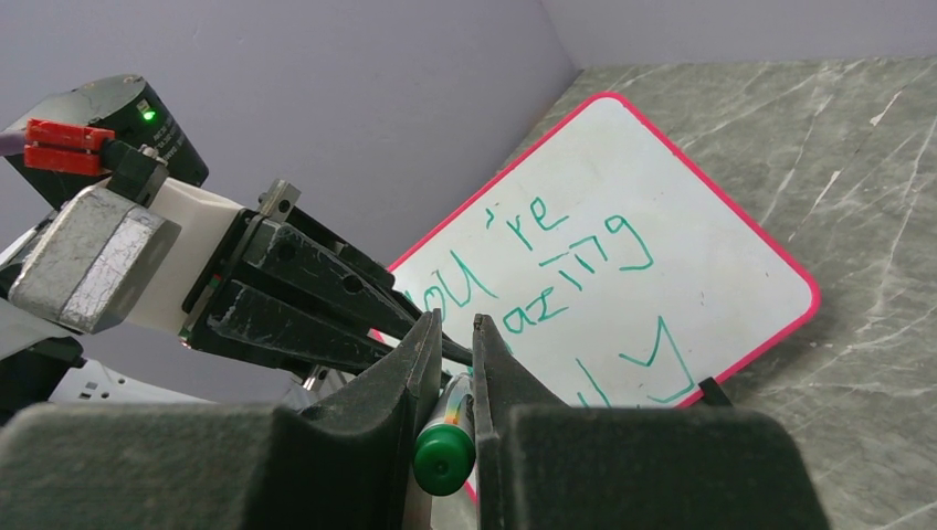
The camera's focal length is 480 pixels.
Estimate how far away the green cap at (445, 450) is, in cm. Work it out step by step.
Real span ≈ 1.2 cm
Edges: (439, 495), (449, 425)
Span in pixels = √((449 - 439)² + (495 - 425)²) = 71 px
Distance = focal length · real span / span in pixels = 480 · 1.2 / 71 = 8.1 cm
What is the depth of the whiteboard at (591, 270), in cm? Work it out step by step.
Real span ≈ 26.8 cm
Edges: (495, 178), (703, 378)
Span in pixels = √((703 - 495)² + (378 - 178)²) = 289 px
Distance = focal length · real span / span in pixels = 480 · 26.8 / 289 = 44.5 cm
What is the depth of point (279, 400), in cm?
82.5
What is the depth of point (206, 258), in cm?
19.5
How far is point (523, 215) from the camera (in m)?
0.48
